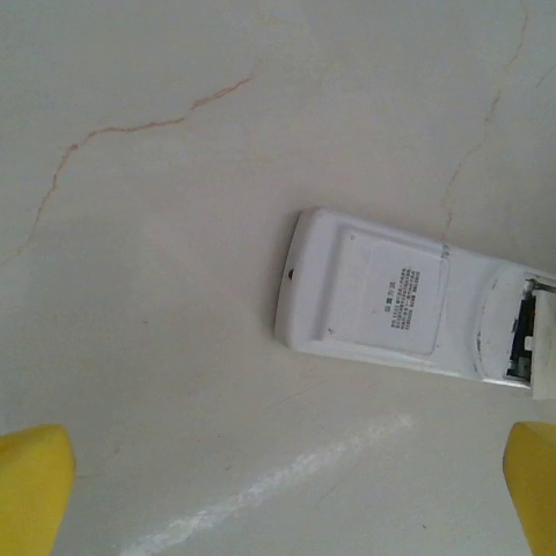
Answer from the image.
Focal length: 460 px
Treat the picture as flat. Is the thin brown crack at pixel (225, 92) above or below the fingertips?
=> above
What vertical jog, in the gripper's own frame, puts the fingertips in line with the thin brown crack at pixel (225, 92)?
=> up: 6.1 centimeters
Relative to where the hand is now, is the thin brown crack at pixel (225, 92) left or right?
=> left
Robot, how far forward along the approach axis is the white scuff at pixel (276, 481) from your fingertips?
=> about 6.0 centimeters
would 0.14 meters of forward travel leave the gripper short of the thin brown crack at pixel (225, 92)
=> no
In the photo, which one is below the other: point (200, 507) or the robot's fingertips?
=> point (200, 507)
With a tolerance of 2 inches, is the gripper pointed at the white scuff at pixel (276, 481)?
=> no
